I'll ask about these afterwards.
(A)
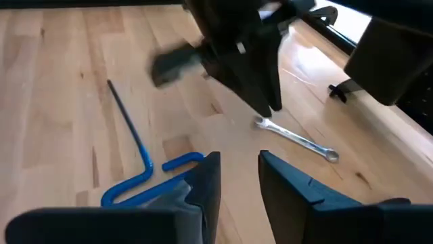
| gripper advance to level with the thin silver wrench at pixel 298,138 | 15.5 centimetres |
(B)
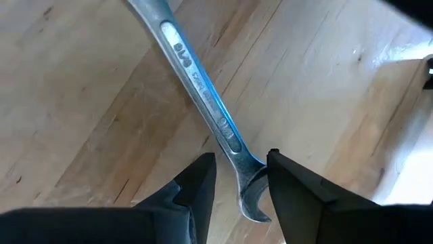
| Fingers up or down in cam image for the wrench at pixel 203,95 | up |
